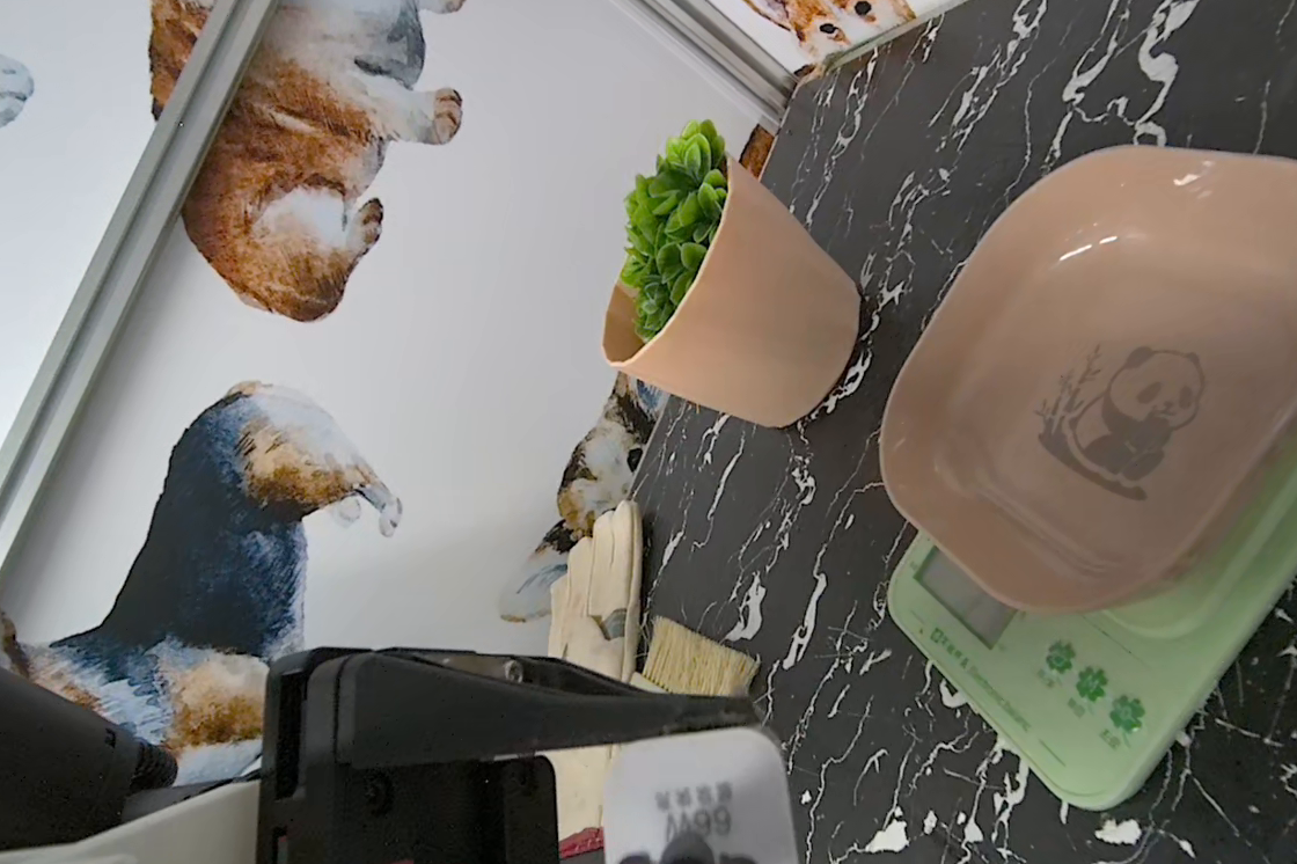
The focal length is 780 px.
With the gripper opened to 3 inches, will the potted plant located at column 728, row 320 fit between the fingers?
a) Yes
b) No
b
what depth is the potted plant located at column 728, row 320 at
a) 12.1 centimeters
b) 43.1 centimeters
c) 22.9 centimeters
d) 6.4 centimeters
b
